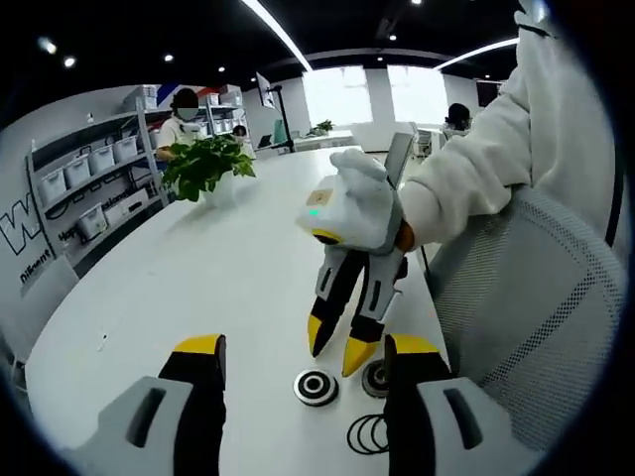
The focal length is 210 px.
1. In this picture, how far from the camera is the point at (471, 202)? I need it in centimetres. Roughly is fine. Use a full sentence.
The camera sees the point at (471, 202) at a depth of 20 cm.
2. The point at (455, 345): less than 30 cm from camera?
yes
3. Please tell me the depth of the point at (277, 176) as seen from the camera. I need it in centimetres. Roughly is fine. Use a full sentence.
From where the picture was taken, the point at (277, 176) is about 103 cm away.
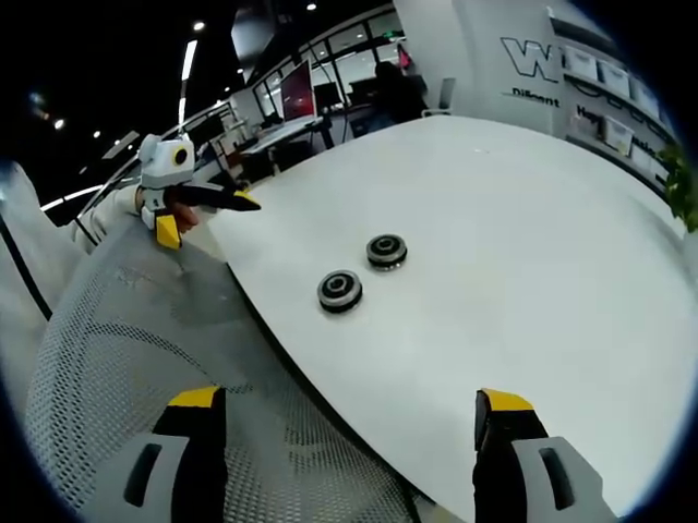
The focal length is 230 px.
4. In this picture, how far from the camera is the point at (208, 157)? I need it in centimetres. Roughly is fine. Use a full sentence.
The camera sees the point at (208, 157) at a depth of 292 cm.
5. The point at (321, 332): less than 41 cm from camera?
yes
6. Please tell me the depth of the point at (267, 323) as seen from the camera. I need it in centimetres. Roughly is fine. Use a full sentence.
From where the picture was taken, the point at (267, 323) is about 23 cm away.
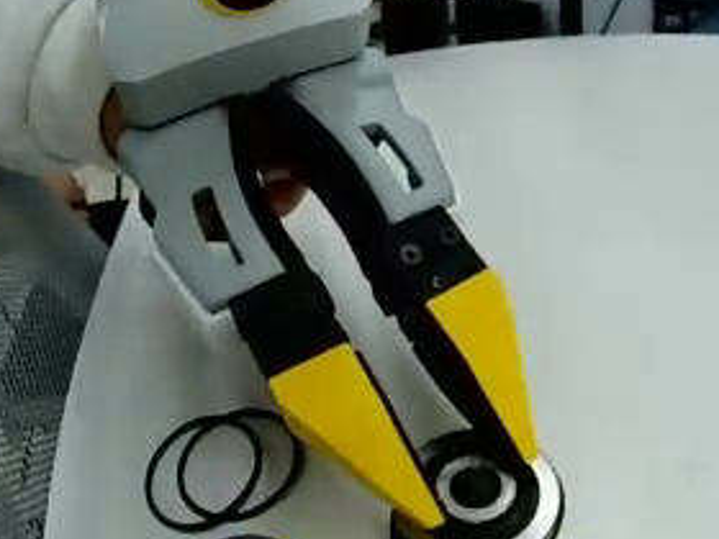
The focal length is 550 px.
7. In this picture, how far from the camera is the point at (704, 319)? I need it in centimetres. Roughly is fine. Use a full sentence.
The camera sees the point at (704, 319) at a depth of 18 cm.
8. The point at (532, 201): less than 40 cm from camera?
yes
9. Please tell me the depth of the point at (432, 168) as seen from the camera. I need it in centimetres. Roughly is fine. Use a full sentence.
From where the picture was taken, the point at (432, 168) is about 15 cm away.
